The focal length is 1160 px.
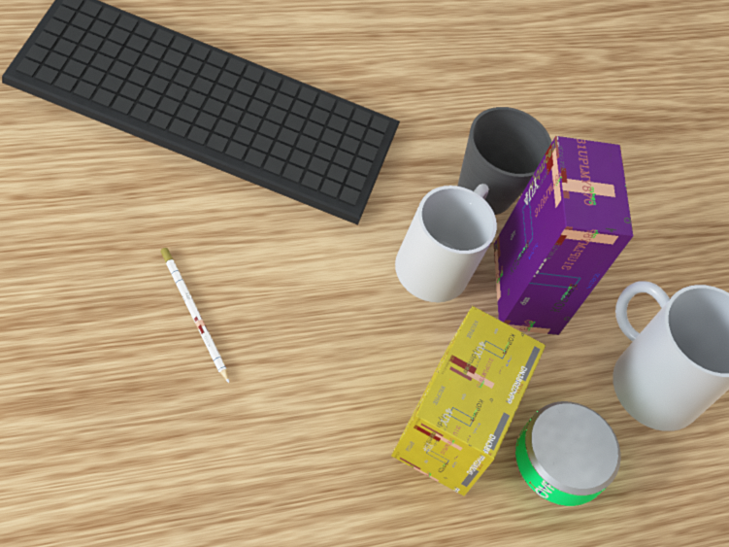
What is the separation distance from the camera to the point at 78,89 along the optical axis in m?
1.083

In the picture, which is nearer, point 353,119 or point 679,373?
point 679,373

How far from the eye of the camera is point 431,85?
1.203 meters

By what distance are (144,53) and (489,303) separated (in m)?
0.411

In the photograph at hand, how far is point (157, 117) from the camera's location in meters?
1.086

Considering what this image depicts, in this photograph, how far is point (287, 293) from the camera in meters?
1.038

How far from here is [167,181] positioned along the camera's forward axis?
1072mm

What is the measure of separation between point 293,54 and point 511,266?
32.6cm

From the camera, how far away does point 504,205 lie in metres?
1.116

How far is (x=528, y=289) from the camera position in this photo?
100.5 cm

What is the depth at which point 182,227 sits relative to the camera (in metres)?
1.050

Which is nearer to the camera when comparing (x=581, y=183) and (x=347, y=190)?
(x=581, y=183)

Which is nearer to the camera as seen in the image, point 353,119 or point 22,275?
point 22,275

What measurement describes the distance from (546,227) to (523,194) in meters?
0.079

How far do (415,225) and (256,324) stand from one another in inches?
6.44

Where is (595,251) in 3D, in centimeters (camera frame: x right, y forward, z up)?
(19.0, 95.4, 1.8)

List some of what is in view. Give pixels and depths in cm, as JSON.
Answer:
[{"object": "pencil", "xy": [194, 313], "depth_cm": 100.0}, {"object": "mug", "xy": [452, 228], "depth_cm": 108.0}, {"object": "box", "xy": [469, 401], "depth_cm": 92.5}]

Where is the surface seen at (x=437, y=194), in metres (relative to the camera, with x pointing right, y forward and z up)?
(0.065, 1.032, 0.070)
